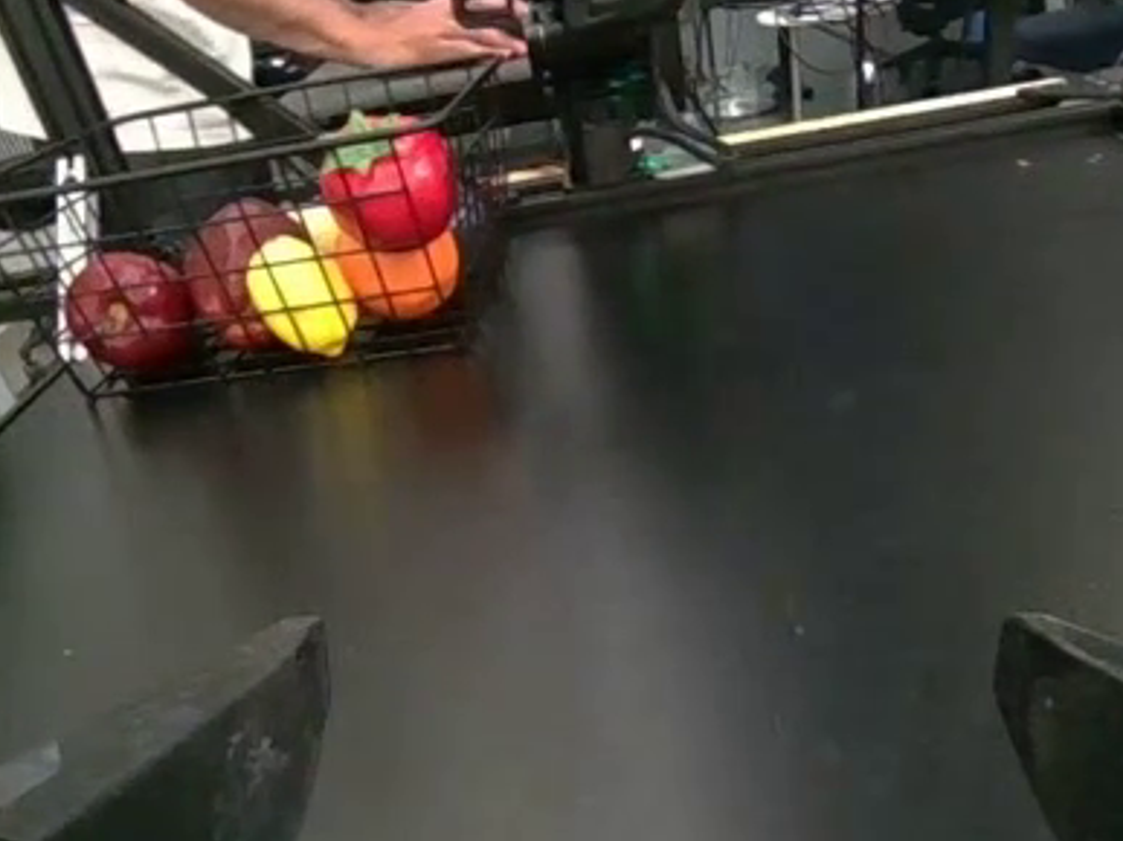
Operator: Does the yellow lemon-like fruit located at x=300, y=294 lie within pixel columns 0 to width / 2?
Robot: Yes
Operator: Scanning the picture left to right like English text, which would you reach first, the yellow lemon-like fruit located at x=300, y=294 or the red fruit located at x=126, y=300?
Robot: The red fruit
Operator: If the two vertical halves of the frame changed places, would the part of the dark basket located at x=210, y=308 be found to the left of the centre line?
Robot: No
